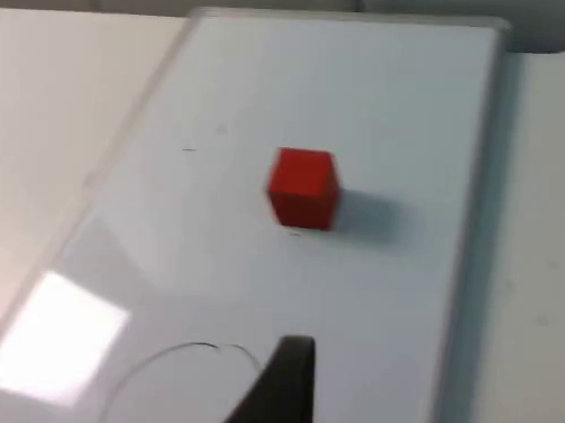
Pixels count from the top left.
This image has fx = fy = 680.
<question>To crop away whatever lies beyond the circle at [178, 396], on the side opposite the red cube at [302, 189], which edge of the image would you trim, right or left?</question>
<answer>left</answer>
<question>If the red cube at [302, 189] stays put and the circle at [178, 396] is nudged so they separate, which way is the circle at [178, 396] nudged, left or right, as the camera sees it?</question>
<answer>left</answer>
